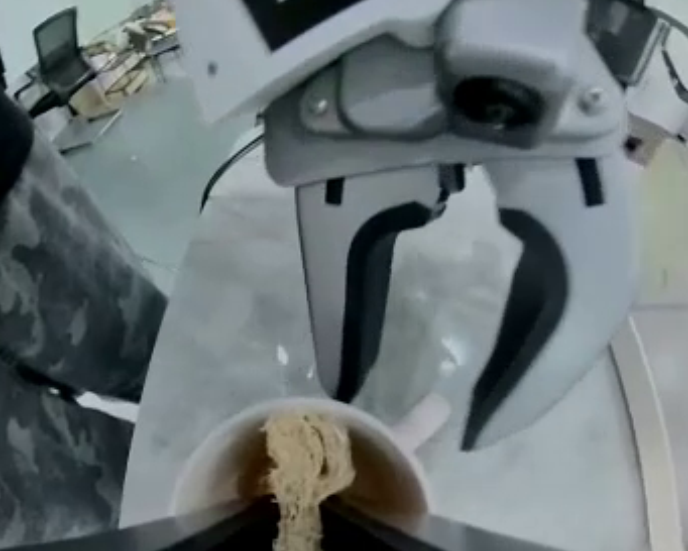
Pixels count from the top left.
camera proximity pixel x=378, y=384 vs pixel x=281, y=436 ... pixel x=281, y=436
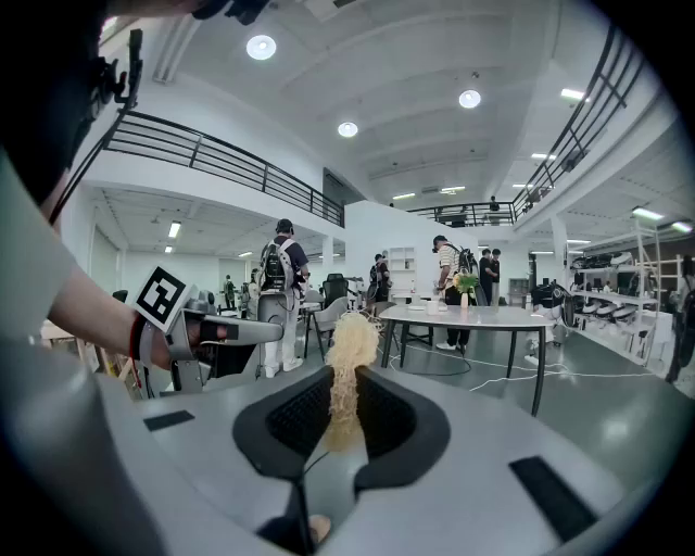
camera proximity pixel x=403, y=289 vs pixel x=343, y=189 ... pixel x=403, y=289
